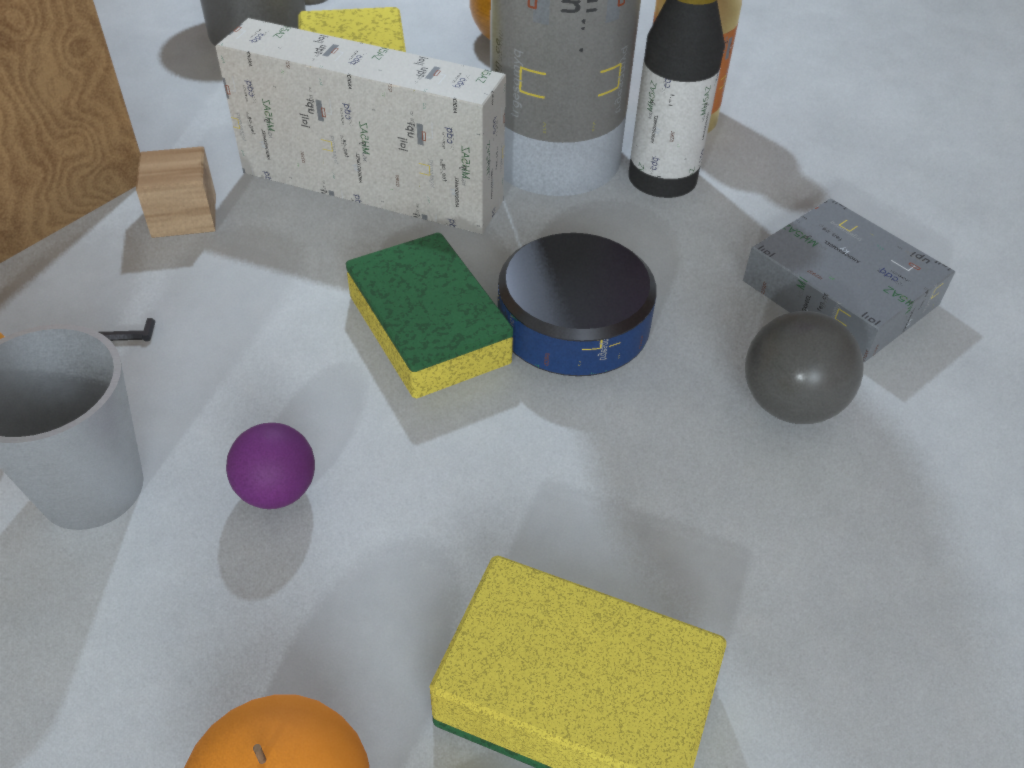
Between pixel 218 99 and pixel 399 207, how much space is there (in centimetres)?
18.8

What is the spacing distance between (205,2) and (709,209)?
1.322 ft

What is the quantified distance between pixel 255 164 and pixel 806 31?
45.3 centimetres

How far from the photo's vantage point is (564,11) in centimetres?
52.6

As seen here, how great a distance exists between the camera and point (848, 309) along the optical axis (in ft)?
1.684

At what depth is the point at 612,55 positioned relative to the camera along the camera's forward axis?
1.821 ft

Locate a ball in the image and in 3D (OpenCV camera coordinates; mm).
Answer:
(804,367), at (138, -8, 453)

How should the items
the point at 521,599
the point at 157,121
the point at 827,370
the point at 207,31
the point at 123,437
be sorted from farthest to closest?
the point at 207,31
the point at 157,121
the point at 827,370
the point at 123,437
the point at 521,599

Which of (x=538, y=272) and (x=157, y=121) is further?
(x=157, y=121)

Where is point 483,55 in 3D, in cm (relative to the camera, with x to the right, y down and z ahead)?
(-2.2, -25.1, 73.4)

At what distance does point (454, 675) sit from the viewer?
14.23 inches

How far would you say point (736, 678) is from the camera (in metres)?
0.399

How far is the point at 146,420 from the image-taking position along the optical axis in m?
0.484

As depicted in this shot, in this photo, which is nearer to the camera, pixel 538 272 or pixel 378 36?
pixel 538 272

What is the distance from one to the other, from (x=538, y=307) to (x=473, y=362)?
44 millimetres

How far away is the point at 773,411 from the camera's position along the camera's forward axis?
1.553 ft

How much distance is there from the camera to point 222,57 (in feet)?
1.848

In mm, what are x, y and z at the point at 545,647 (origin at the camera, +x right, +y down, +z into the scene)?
(13, 102, 370)
